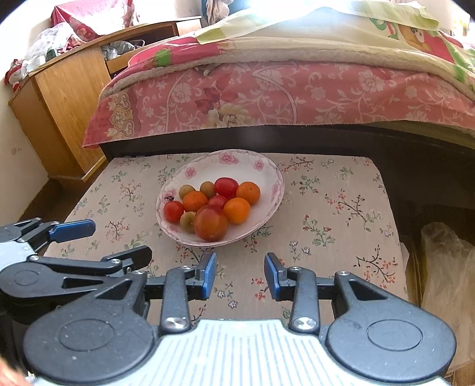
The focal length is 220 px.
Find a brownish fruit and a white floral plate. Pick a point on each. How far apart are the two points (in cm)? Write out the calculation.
Brownish fruit: at (210, 221), depth ≈ 24.9 cm
White floral plate: at (241, 165), depth ≈ 35.1 cm
Gap across the image ≈ 9.0 cm
Depth gap = 35.1 - 24.9 = 10.2 cm
Total distance = sqrt(gap across the image^2 + depth gap^2) = sqrt(9.0^2 + 10.2^2) = 13.6 cm
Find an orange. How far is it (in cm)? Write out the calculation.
Location: (236, 209)
Edges: (228, 201), (246, 218)
Size in the image = sqrt((246 - 228)^2 + (218 - 201)^2) = 25 px
Physical size ≈ 3.1 cm
Depth = focal length * physical size / size in the image = 220 * 3.1 / 25 = 27.3 cm
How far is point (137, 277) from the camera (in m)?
0.08
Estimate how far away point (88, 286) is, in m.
0.10
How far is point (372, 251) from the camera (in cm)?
22.4
